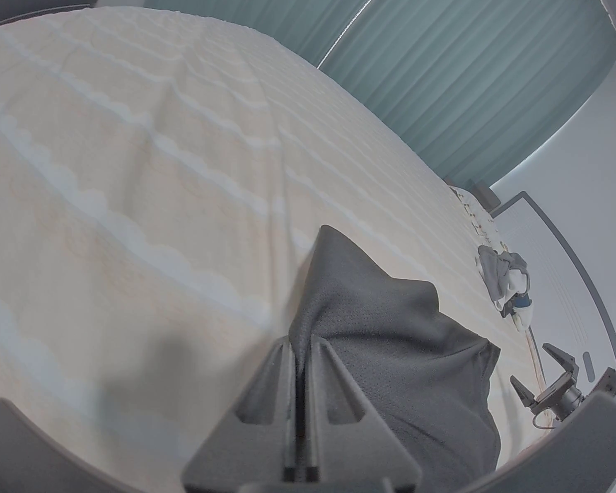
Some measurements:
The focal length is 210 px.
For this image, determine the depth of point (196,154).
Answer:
0.148 m or so.
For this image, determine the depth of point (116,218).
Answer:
0.089 m or so.
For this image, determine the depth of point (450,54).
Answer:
0.932 m or so.
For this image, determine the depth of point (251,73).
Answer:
0.283 m or so.
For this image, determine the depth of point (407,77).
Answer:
1.122 m or so.
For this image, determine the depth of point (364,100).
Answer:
1.296 m or so.
